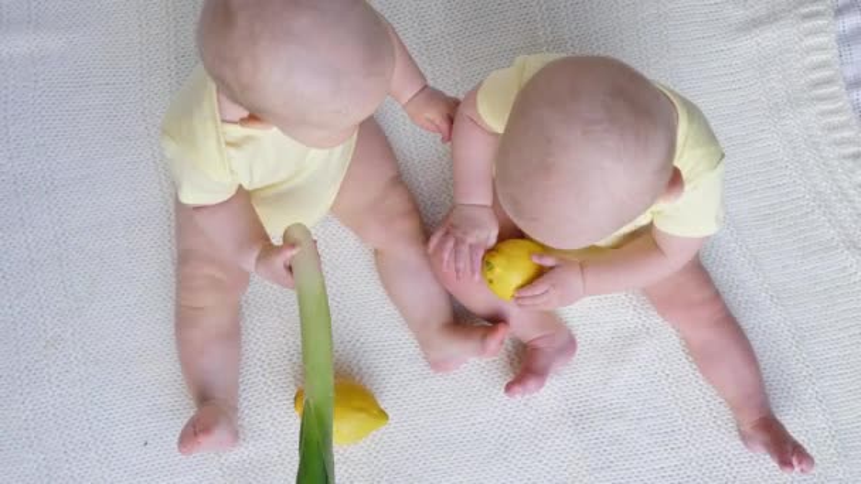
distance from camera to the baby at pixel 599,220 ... 1.2 meters
